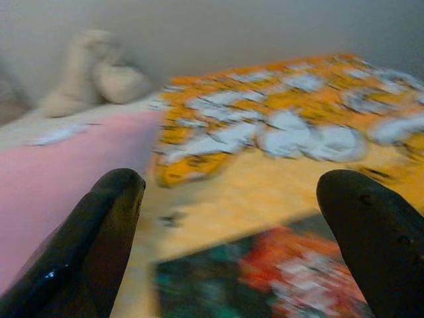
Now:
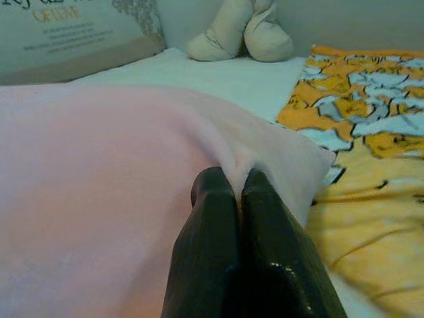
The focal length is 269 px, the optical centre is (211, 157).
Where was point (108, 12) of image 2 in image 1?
out of view
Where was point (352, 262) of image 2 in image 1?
out of view
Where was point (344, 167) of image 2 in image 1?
hidden
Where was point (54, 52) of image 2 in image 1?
out of view
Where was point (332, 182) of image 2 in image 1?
hidden
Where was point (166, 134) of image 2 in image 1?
out of view
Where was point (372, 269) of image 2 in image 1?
out of view
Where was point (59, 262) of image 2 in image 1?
out of view
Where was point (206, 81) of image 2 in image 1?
hidden
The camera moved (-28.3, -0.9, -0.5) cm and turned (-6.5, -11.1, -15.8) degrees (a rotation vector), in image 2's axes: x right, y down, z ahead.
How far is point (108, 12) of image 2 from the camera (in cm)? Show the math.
Same point in image 1: out of view, so can't triangulate
Depth by eye ≈ 111.3 cm
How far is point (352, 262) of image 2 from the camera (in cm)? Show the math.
Same point in image 1: out of view, so can't triangulate
Depth by eye ≈ 28.4 cm
